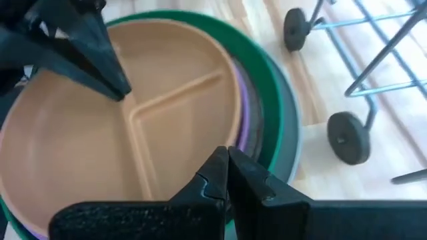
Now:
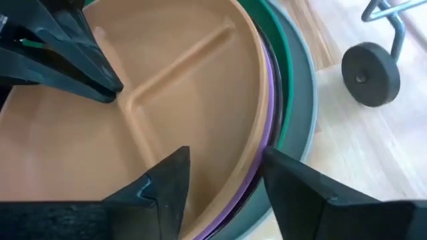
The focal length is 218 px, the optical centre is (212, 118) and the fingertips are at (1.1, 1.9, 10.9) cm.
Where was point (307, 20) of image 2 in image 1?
[304, 82]
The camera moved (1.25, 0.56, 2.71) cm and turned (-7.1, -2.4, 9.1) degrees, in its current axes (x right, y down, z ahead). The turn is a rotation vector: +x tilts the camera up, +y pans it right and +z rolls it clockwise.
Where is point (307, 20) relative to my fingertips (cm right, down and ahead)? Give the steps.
In image 1: (304, 82)
Lens distortion: small
Without the rotation = (304, 82) rotated by (7.1, 2.4, -9.1) degrees = (309, 37)
Disparity in y = 37 - 20 = 17 px
Pixels from centre = 37 - 118 = -81 px
Depth = (focal length · move down - pixels from centre · move ahead) / disparity = (218 · 0.56 - (-81) · 2.71) / 17 = (122.08 - (-219.51)) / 17 = 341.59 / 17 = 20.1 cm
Right of the camera = (x - centre x) · depth / focal length = (307 - 212) · 20.1 / 218 = 8.8 cm
Down from the camera = (y - centre y) · depth / focal length = (20 - 118) · 20.1 / 218 = -9.0 cm
Offset = (right, down, depth) - fingertips = (8.8, -9.0, 20.1) - (1.1, 1.9, 10.9) = (7.7, -10.9, 9.2) cm
Between the fingers? no
